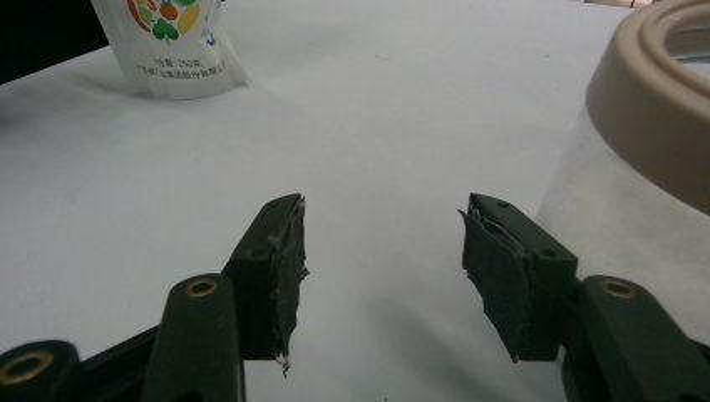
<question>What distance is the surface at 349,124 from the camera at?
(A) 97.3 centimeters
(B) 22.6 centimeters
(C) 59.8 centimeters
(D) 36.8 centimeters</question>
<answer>B</answer>
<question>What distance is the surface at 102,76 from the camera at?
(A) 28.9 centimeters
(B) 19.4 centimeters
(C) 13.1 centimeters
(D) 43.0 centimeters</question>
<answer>A</answer>
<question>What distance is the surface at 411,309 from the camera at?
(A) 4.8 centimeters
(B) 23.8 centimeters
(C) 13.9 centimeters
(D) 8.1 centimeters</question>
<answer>C</answer>
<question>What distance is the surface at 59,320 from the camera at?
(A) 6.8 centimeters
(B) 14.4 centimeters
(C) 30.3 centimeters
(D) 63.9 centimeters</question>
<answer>B</answer>
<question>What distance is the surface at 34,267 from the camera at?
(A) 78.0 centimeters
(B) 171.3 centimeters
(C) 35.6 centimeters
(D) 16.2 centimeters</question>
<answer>D</answer>
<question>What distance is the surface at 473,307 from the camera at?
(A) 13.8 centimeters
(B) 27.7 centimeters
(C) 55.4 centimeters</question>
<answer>A</answer>
